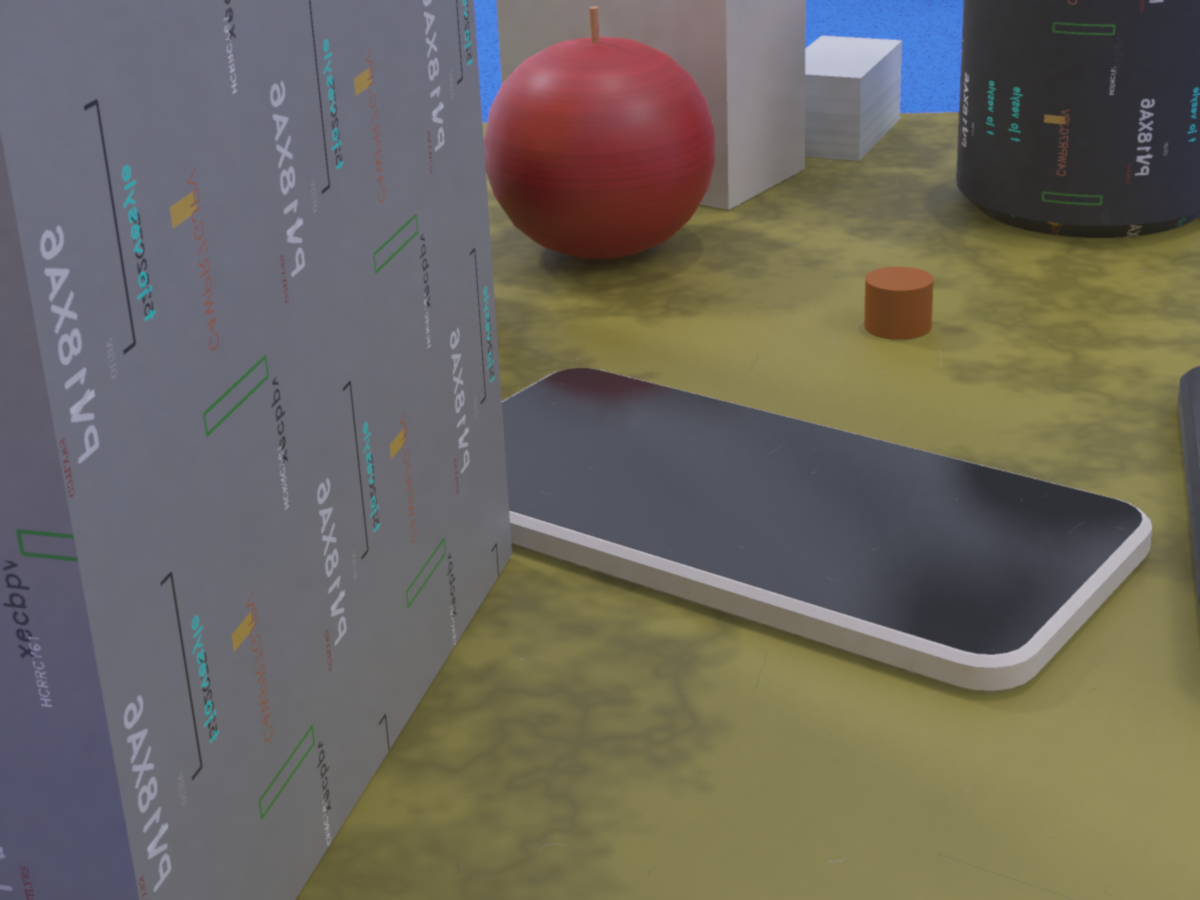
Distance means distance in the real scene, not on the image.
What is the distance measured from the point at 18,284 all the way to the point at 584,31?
1.383 feet

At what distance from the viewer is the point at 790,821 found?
12.77 inches

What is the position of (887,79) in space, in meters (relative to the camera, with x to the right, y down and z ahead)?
(0.102, -0.131, 0.677)

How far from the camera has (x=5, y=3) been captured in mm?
210

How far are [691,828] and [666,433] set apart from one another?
0.459 feet

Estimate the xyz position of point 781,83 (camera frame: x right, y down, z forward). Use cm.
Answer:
(5.9, -11.9, 62.3)

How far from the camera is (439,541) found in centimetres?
36.5

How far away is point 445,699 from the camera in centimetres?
36.3

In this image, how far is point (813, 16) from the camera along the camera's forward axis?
0.864 m

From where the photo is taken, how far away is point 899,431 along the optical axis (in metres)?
0.461

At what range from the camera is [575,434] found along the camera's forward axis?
1.469ft

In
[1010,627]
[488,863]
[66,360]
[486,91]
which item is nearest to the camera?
[66,360]

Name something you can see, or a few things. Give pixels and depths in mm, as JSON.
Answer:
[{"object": "cap", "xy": [898, 303], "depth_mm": 508}, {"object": "block", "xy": [850, 95], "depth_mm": 649}]

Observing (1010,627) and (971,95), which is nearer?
(1010,627)

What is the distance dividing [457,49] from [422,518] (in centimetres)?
8.7

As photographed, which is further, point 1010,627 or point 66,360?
point 1010,627

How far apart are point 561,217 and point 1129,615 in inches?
9.01

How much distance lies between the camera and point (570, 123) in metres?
0.540
